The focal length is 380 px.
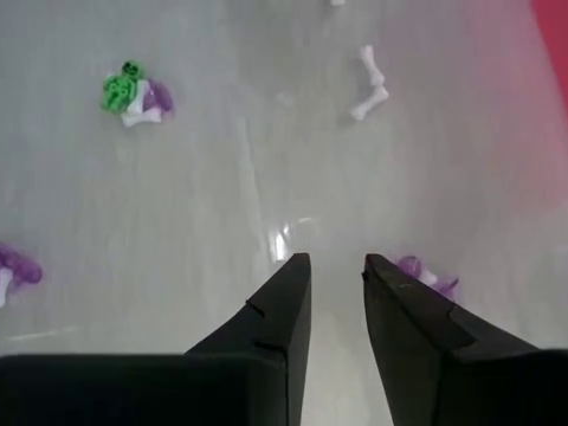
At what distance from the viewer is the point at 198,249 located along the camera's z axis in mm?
233

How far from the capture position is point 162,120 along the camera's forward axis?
24.5 centimetres

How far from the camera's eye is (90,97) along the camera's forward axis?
0.255 meters

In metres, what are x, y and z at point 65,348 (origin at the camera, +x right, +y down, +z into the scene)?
(-0.132, 0.082, 0.241)

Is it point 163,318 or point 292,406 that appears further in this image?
point 163,318

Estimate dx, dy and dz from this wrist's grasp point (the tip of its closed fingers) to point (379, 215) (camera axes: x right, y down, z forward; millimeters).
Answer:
(36, -16, 108)

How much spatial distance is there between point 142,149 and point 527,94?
0.755ft

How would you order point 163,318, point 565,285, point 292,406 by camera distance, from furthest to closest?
point 163,318 → point 565,285 → point 292,406

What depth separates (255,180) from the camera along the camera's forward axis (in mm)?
231

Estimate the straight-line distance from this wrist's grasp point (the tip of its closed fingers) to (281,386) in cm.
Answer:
6.1

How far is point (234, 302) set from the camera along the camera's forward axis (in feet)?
0.741

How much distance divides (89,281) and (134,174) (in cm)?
7.1

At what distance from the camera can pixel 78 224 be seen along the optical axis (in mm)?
248

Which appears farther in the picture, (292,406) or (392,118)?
(392,118)

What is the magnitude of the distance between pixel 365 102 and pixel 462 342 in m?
0.184

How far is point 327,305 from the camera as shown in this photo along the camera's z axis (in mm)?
216

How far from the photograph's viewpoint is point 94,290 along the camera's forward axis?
24.2 centimetres

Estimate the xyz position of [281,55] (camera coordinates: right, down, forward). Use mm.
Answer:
(-1, -97, 235)

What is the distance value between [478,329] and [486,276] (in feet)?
0.524

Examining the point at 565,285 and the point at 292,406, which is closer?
the point at 292,406

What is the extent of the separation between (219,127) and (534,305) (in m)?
0.205

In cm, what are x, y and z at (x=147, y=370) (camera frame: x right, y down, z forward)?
(-1.2, 1.4, 3.5)

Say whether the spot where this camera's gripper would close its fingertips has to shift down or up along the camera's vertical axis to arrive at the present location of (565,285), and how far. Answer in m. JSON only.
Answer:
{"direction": "down", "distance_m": 0.021}

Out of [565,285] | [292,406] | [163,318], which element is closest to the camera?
[292,406]

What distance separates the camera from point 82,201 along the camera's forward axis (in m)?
0.249

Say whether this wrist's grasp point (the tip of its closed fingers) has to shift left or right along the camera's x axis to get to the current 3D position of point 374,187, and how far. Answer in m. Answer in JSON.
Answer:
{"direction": "right", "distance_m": 0.034}

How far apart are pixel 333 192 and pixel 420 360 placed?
0.521 feet
